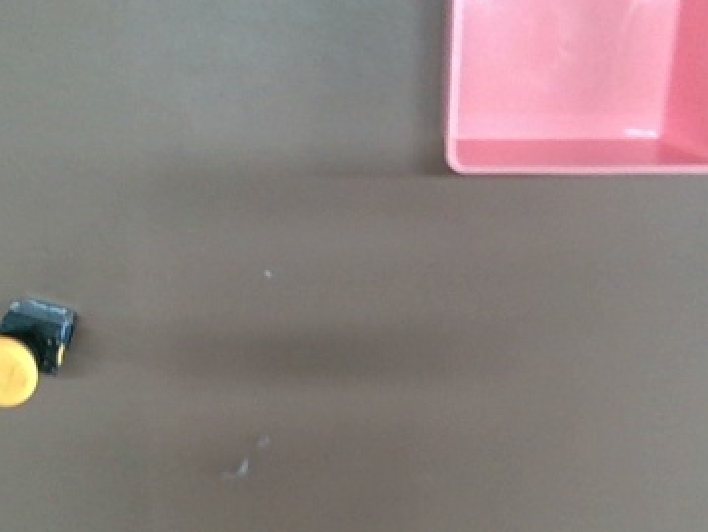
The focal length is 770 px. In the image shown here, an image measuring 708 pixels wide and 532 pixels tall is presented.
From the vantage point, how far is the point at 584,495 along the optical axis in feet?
1.71

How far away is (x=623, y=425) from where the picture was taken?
50.8 centimetres

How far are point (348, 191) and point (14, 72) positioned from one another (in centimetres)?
19.9

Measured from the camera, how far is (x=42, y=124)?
444 mm

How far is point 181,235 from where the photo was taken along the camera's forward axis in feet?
1.52

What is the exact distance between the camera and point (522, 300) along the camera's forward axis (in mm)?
483

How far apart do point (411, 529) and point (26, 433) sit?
0.27m

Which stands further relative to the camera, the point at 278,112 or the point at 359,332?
the point at 359,332

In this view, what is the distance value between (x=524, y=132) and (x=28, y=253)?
0.30m

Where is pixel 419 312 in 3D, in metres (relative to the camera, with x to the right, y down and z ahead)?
(0.041, 0.030, 0.482)

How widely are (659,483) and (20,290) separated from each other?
0.44m

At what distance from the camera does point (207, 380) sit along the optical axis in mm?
487

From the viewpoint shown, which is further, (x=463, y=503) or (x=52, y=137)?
(x=463, y=503)

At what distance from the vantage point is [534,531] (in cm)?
52.5

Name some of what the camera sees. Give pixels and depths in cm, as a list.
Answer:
- pink-red box (599, 52): 44.7 cm

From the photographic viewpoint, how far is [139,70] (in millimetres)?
439

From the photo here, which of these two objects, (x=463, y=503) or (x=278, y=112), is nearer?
(x=278, y=112)

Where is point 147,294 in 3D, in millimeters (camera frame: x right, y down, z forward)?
(-127, 18, 472)
